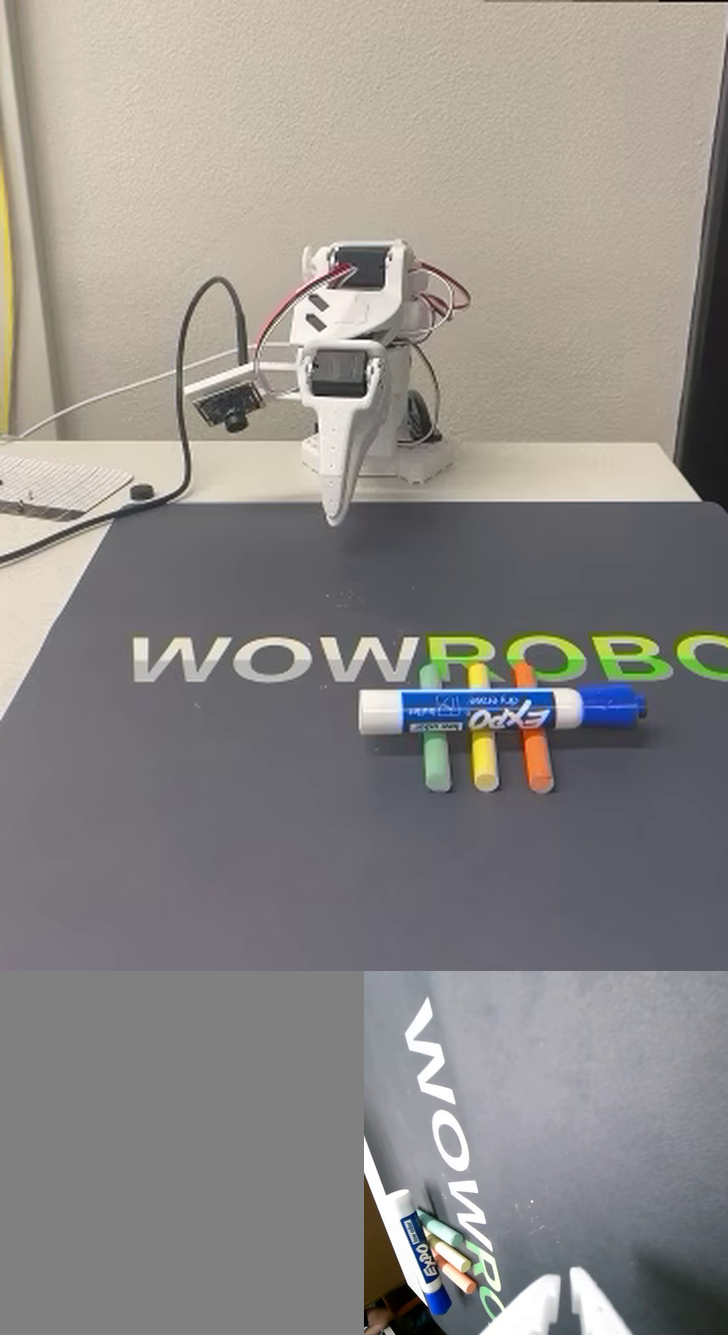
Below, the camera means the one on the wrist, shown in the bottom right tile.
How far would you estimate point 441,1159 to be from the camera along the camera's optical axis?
0.592 ft

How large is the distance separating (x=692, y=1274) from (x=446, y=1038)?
0.142 metres

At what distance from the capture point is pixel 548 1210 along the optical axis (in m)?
0.119

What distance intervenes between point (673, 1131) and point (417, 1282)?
0.407 meters

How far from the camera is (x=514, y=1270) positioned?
0.527 feet

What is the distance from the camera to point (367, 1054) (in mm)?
211

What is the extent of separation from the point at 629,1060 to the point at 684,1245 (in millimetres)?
58

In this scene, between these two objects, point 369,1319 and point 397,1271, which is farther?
point 369,1319

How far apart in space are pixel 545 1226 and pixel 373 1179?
0.307 m

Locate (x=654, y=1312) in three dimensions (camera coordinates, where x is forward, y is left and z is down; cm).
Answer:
(9.6, -4.0, 5.9)

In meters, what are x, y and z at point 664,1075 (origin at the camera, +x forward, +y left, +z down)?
(0.069, -0.031, -0.020)

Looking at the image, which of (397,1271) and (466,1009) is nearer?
(466,1009)

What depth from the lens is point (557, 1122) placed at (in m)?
0.099

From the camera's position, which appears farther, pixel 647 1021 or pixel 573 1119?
pixel 573 1119

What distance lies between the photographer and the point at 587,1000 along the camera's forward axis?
0.077 metres

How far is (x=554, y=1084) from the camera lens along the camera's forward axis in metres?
0.095

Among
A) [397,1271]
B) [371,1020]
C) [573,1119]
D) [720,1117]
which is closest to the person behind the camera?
[720,1117]

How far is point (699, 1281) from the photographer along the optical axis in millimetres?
80

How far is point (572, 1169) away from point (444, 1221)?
0.501ft

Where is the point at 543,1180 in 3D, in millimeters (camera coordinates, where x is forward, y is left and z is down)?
(115, 1, 12)

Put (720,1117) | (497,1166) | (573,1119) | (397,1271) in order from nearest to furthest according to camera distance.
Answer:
(720,1117), (573,1119), (497,1166), (397,1271)

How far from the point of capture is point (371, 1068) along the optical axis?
214 millimetres
